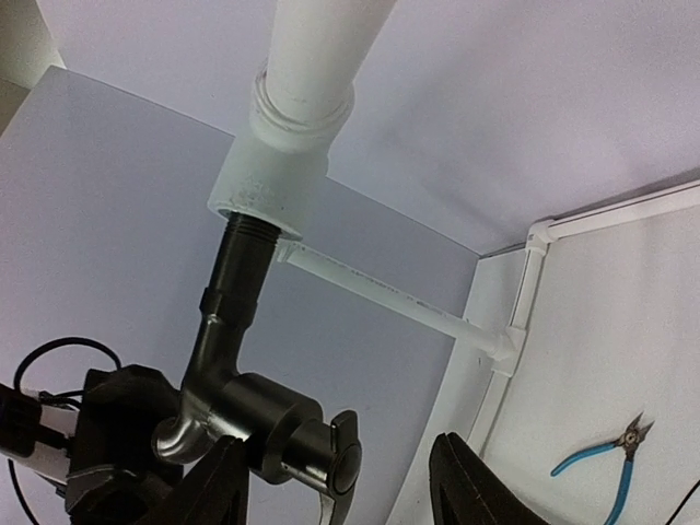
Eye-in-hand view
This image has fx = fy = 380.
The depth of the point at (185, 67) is 47 cm.
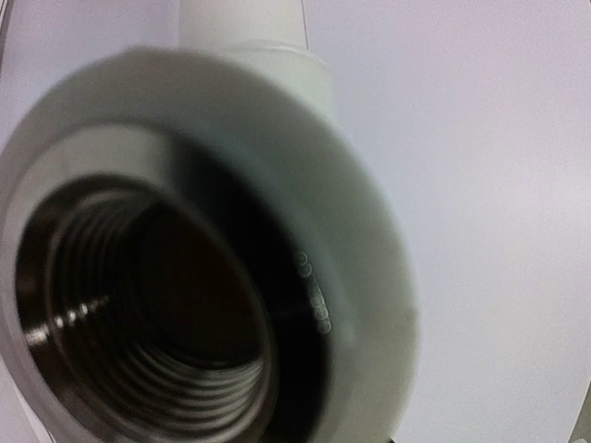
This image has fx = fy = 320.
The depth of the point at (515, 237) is 31 cm.
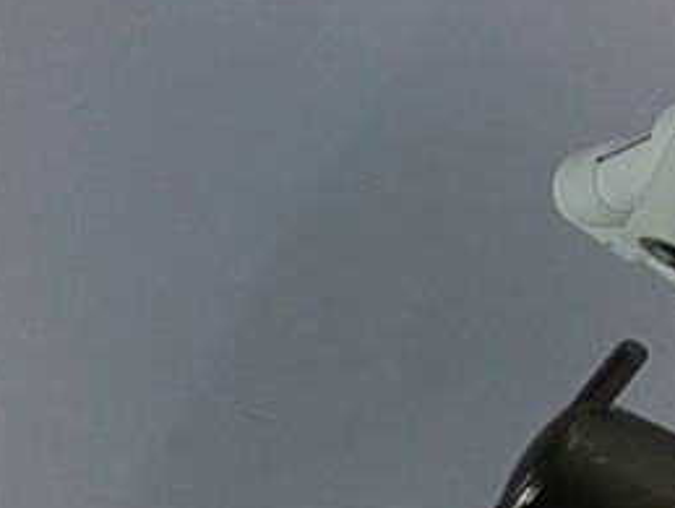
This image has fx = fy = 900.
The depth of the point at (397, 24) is 56 cm.
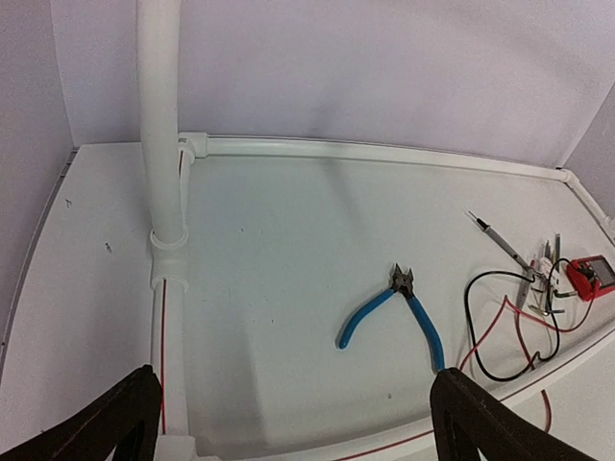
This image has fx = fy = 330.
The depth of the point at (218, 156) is 44 cm.
